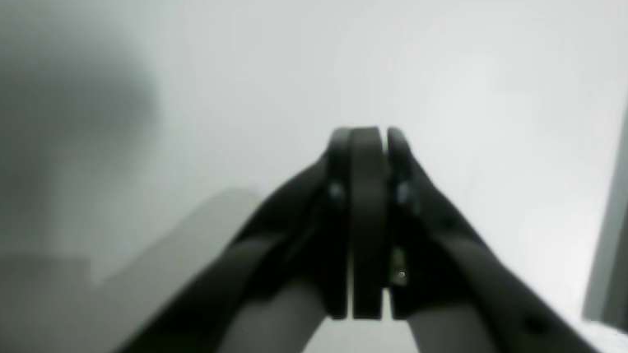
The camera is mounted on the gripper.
Range to point <130, 81>? In m, please. A rough figure will do.
~0.19 m.
Does point <59, 164> sit beyond the 0.3 m mark from the camera? Answer yes or no.
No.
Report the depth value at point <93, 259>. In m, please. A rough figure will do.
~0.19 m.
Is point <274, 140> less than 0.1 m from the camera? Answer yes or no.
No.
Can you estimate how far point <130, 81> is from point <58, 193>? In m, please. A rough figure will do.
~0.05 m.
Estimate the camera's range to point <276, 151>. In m, please. A rough figure will do.
~0.19 m.
Give me the depth of point <58, 193>. In m, please. A rough figure will do.
~0.19 m.
